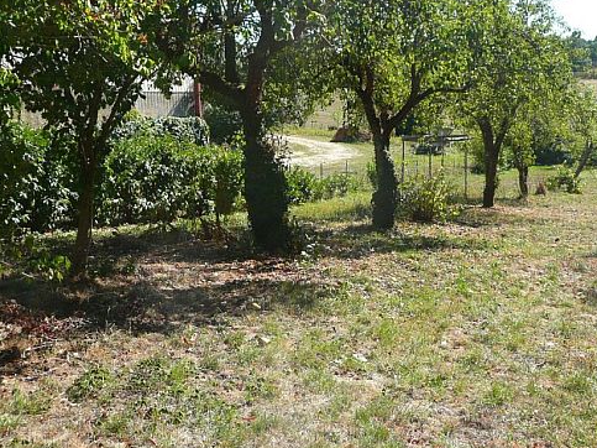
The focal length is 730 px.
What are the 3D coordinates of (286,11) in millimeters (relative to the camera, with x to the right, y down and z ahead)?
(-141, -2426, 8426)

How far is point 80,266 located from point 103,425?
4.15m

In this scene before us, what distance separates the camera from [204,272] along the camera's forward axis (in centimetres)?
974

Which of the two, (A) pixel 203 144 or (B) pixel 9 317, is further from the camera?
(A) pixel 203 144

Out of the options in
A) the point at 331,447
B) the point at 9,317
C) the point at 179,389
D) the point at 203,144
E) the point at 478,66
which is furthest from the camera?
the point at 203,144

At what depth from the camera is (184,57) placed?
709 cm

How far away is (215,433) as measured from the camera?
16.0ft

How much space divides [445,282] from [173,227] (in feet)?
17.6

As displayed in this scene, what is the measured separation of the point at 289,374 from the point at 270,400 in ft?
1.91

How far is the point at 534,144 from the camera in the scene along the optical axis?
1007 inches

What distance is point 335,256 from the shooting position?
11262 mm

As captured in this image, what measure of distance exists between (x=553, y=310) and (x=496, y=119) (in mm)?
11720

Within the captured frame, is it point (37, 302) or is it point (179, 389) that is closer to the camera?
point (179, 389)

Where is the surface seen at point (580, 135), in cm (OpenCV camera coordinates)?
(1100, -345, 2852)

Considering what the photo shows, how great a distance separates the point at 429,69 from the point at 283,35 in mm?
4913

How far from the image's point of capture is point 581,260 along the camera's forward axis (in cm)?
1167

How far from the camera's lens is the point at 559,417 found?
5281mm

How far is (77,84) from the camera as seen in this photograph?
7730 millimetres

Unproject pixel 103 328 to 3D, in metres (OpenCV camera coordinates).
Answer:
(-1.88, 1.00, 7.05)

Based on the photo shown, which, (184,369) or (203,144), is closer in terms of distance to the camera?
(184,369)

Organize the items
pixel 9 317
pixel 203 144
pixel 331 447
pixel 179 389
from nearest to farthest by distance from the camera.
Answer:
pixel 331 447 → pixel 179 389 → pixel 9 317 → pixel 203 144

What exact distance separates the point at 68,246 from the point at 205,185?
397cm

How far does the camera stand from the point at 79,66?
7.11m
